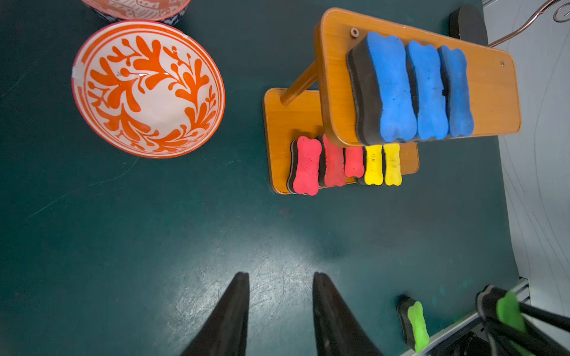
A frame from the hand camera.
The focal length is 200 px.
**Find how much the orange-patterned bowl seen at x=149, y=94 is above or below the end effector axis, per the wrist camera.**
The gripper's vertical error to the orange-patterned bowl seen at x=149, y=94, expressed in its own frame, is 6.2 cm up.

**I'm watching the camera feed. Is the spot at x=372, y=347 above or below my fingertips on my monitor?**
The spot at x=372, y=347 appears below the fingertips in the image.

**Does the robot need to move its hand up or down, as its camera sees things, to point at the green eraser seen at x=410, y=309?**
Per the wrist feed, pointing the jaws at the green eraser seen at x=410, y=309 needs a move down.

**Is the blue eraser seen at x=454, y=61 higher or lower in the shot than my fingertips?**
In the shot, the blue eraser seen at x=454, y=61 appears higher than the fingertips.

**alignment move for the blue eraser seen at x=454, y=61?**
Getting the TCP in line with the blue eraser seen at x=454, y=61 takes 14.3 cm right and 9.0 cm up.

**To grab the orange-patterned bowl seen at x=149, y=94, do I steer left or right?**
The orange-patterned bowl seen at x=149, y=94 lies to the gripper's left.

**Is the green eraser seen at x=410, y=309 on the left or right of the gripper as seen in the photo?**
The green eraser seen at x=410, y=309 is positioned to the gripper's right.

